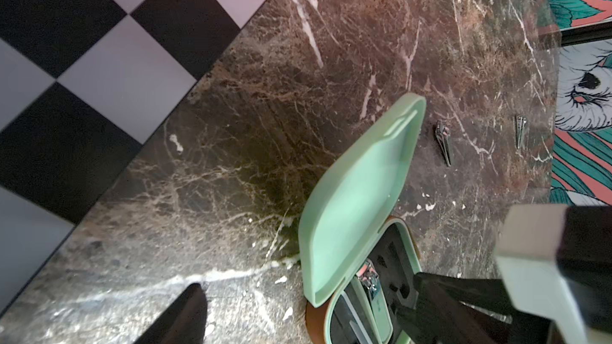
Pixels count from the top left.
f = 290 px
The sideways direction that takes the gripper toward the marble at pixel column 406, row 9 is right.
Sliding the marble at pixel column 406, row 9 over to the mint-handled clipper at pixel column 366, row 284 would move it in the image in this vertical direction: down.
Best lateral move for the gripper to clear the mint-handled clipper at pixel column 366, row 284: left.
